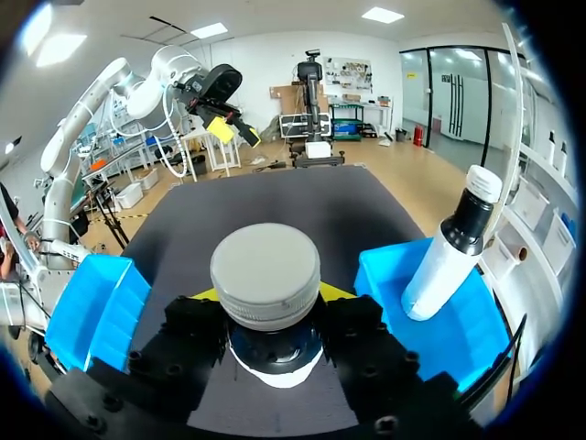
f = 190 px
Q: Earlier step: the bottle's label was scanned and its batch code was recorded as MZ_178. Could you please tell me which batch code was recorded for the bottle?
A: The recorded batch code was MZ_178.
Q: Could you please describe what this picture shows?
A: A wide-angle view from a robot's gripper shows a capped bottle held over a dark table, with blue bins on either side, another bottle in the right-hand bin, and a white robot arm in a bright workshop.
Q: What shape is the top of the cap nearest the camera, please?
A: The top of the cap is round.
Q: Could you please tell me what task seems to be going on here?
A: The robot seems to be handling bottles, perhaps moving them to or from a bin.
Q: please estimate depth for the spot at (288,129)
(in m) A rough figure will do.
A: 3.2 m
